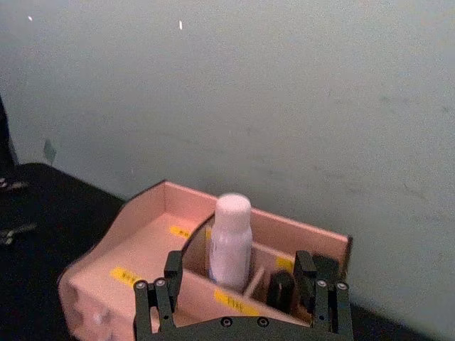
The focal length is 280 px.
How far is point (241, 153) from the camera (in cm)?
44.0
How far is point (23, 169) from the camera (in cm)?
75.9
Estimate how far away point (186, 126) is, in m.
0.482
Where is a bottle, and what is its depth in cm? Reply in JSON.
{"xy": [231, 236], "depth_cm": 27.3}
